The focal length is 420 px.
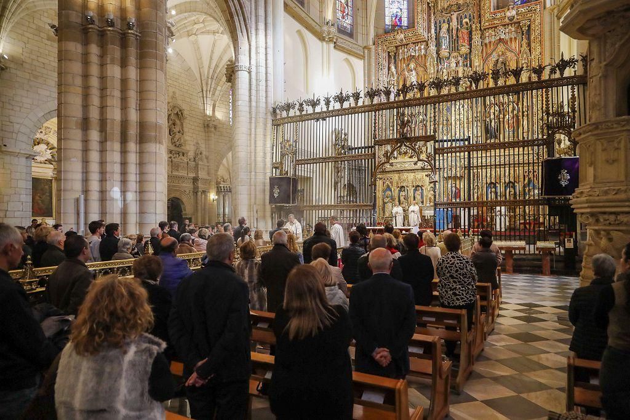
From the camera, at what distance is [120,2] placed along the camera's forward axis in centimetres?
1046

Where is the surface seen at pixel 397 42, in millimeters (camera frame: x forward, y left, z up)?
(25109, -4927, 9963)

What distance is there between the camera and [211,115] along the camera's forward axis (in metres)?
25.1

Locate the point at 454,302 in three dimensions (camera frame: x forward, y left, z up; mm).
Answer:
(4852, -1603, -1069)

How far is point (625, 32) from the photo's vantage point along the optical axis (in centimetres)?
556

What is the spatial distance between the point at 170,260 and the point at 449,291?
123 inches

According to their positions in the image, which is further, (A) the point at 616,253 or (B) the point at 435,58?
(B) the point at 435,58

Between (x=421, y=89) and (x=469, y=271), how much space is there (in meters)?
10.7

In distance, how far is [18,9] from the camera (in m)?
15.8

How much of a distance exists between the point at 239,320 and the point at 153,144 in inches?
363

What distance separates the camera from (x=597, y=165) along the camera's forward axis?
5672mm

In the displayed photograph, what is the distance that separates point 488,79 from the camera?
21.2m

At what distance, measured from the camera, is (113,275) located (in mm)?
1863

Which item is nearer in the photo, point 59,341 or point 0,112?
point 59,341

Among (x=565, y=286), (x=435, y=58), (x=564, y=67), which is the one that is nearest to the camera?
(x=565, y=286)

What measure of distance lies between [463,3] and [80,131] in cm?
2188

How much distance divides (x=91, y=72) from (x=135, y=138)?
1.78 metres

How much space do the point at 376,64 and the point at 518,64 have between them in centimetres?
802

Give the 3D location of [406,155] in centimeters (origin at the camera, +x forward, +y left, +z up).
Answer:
(1534, -335, 199)

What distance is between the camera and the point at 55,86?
17.7 m

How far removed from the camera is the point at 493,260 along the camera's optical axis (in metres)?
6.46

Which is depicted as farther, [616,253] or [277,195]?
[277,195]

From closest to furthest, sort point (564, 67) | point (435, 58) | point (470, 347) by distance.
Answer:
point (470, 347)
point (564, 67)
point (435, 58)
